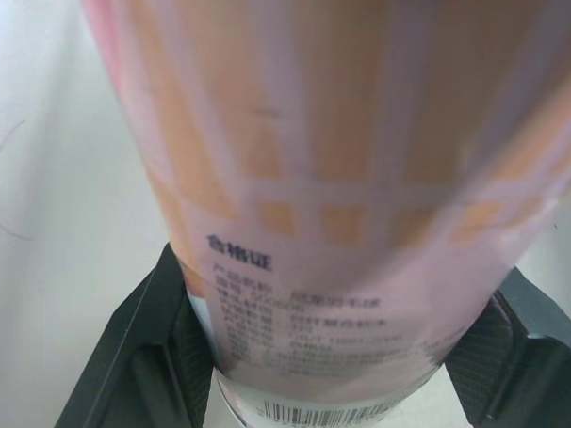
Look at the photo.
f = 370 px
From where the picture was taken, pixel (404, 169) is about 4.5 cm away.
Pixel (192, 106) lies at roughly 4.6 cm from the camera.
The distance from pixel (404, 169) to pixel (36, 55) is 19.5 cm.
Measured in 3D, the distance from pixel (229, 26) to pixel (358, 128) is 1.8 cm.
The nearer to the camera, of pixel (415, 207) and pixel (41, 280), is pixel (415, 207).
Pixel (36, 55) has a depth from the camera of 17.2 cm.
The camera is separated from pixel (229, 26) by 3.9 cm.
